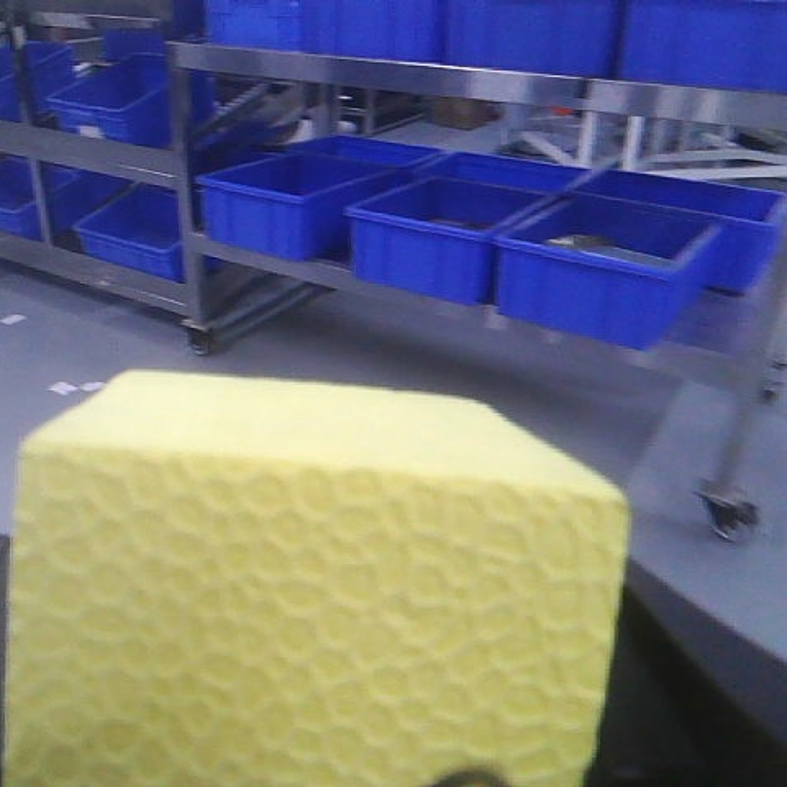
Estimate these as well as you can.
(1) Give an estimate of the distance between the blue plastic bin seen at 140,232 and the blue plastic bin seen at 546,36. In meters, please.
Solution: ~1.475 meters
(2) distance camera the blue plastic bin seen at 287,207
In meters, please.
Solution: Around 1.901 meters.
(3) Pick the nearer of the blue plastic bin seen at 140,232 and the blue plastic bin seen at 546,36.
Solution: It looks like the blue plastic bin seen at 546,36 is nearer.
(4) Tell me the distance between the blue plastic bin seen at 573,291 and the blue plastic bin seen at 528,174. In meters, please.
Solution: Just about 0.690 meters.
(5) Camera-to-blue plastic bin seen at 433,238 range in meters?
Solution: It's about 1.707 meters away.
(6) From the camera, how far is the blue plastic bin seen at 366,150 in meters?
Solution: Maybe 2.421 meters.
